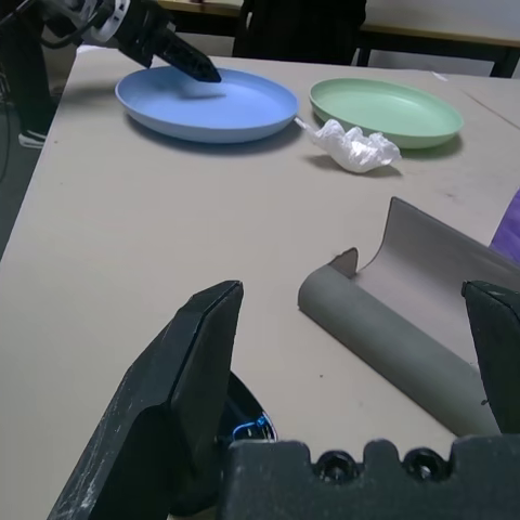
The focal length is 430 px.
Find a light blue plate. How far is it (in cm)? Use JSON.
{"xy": [243, 108], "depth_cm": 50.7}
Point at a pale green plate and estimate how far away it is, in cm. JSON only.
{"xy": [412, 118], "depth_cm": 56.1}
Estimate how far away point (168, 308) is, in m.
0.249
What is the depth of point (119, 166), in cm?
36.4
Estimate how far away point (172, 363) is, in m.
0.086
